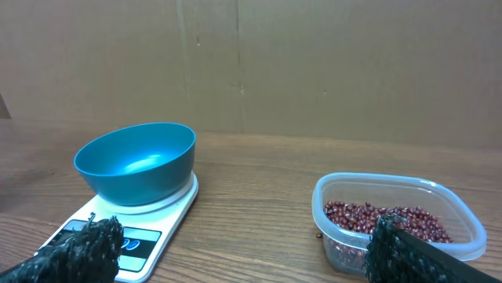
Give me the side offset to the white scale at 150,221, measured from the fingertips. Measure in cm.
Approximately 13.2 cm to the left.

Is the target, the blue bowl at 135,163, left or right of where the fingers are?
Confirmed: left.

If we only count the gripper's forward direction, how far is the blue bowl at 135,163 from the fingertips (cm)?
About 30.9 cm.

how far ahead along the gripper direction is the white scale at 150,221
Measure in cm.
About 19.2 cm.

